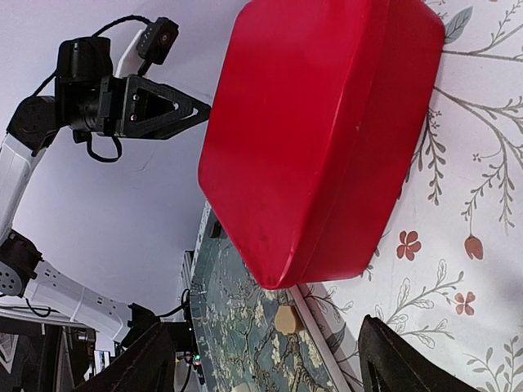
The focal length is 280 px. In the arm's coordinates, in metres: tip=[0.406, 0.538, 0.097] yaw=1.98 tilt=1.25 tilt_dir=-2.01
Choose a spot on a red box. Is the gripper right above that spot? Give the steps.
Red box: at (328, 79)
Going straight down, the gripper lands at: (405, 312)
Error right in the image ~ 0.030 m (measured parallel to the ground, though from here the point appears left of the landing spot)
Error up in the image ~ 0.099 m
Image right, in the arm's axes = (cos(yaw), sin(yaw)) = (cos(1.98), sin(1.98)) = (-0.398, 0.917)
Image up, in the arm's axes = (-sin(yaw), cos(yaw)) = (-0.917, -0.398)
Move = error right * image right + error up * image up = 0.030 * (-0.398, 0.917) + 0.099 * (-0.917, -0.398) = (-0.103, -0.012) m
Goal = tip + move = (0.406, 0.538) + (-0.103, -0.012) = (0.303, 0.526) m
Length of the move = sqrt((-0.103)**2 + (-0.012)**2) = 0.104 m
Lined up (within 0.02 m)? 0.104 >= 0.02, so no
